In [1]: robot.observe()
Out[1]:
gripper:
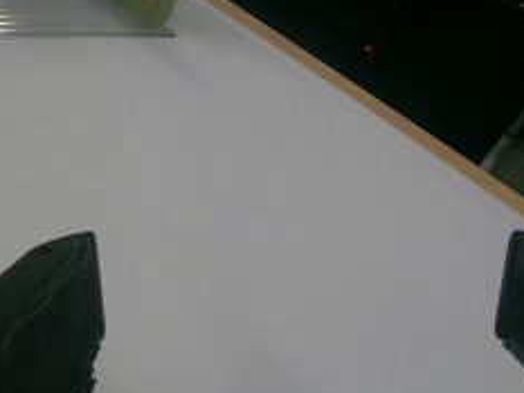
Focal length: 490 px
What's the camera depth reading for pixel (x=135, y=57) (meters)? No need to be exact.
0.38 metres

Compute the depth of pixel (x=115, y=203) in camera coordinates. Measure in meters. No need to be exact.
0.25 metres

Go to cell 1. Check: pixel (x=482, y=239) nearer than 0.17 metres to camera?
no

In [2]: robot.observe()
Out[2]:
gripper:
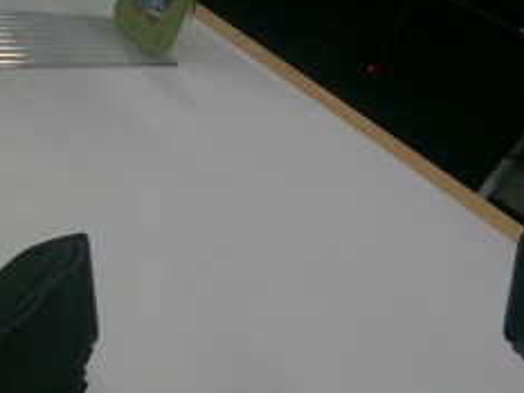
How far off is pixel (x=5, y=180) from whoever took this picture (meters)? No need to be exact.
0.25 metres

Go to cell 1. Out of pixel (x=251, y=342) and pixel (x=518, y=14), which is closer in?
pixel (x=251, y=342)

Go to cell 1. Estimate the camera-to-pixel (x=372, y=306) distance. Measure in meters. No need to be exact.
0.25 metres

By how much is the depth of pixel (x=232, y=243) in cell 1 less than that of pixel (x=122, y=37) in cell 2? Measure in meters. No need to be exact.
0.19 metres

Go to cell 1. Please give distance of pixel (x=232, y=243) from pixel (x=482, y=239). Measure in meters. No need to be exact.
0.20 metres

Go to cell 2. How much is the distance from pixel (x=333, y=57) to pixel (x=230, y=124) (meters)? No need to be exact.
1.33 metres

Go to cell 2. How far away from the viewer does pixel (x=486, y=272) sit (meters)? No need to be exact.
0.35 metres

